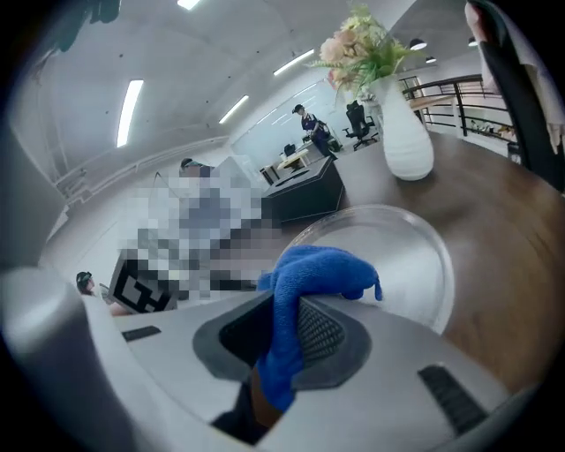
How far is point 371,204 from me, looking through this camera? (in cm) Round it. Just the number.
23
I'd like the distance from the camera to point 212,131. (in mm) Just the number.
3788
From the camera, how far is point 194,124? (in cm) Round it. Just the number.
324
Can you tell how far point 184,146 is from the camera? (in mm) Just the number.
3037
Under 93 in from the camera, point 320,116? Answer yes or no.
no
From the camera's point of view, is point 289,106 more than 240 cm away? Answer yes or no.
yes
